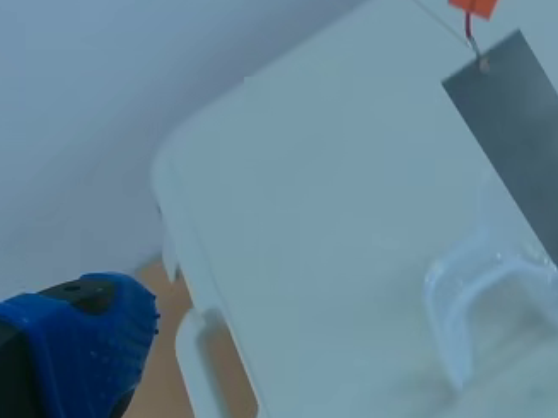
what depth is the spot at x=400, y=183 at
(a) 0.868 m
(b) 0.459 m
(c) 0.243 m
b
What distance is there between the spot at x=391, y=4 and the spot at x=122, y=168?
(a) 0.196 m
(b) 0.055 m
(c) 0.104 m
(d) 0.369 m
d
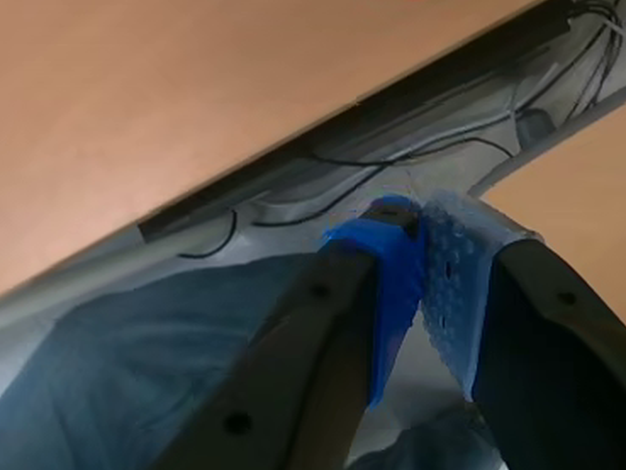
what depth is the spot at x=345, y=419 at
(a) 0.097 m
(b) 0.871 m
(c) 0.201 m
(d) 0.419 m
a
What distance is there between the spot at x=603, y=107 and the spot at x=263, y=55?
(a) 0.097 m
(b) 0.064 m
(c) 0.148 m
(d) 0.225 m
d
